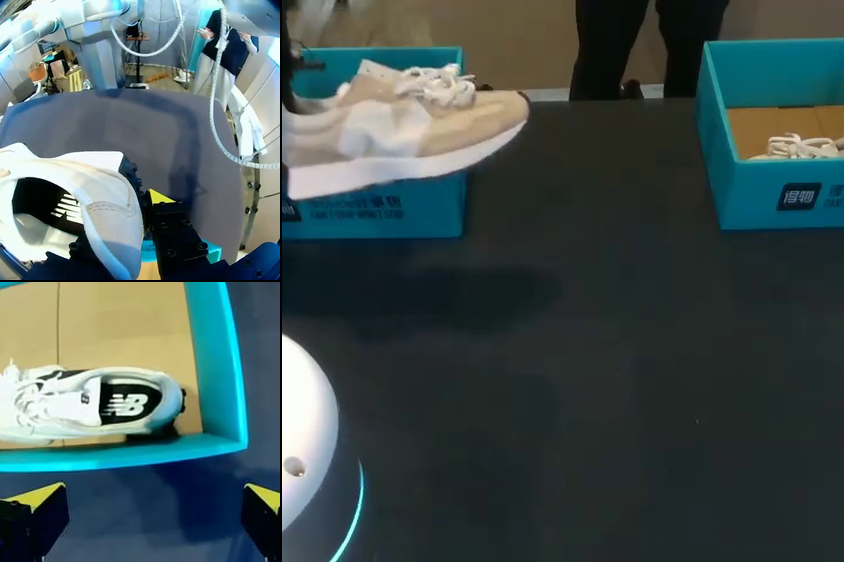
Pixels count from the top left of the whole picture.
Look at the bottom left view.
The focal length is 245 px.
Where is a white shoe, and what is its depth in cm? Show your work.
Pixel: (80, 402)
Edge pixels: (79, 440), (81, 371)
Size in the image = √((81 - 79)² + (440 - 371)²) = 69 px
Actual size ≈ 7.6 cm
Distance from the camera = focal length × actual size / size in the image = 245 × 7.6 / 69 = 27.0 cm
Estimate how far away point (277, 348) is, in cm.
38.8
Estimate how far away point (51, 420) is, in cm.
25.6
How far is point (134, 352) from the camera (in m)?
0.363
